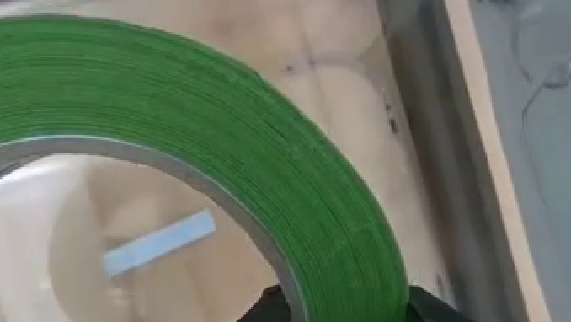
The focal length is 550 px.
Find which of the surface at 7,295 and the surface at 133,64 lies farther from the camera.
The surface at 7,295.
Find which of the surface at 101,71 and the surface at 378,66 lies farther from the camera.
The surface at 378,66.
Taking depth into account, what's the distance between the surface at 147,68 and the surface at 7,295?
15.2 cm.
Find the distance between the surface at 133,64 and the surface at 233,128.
1.9 cm.
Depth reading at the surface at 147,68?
9.1 cm.
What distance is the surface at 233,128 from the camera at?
9.3 cm.
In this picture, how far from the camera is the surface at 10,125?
9.0 cm.
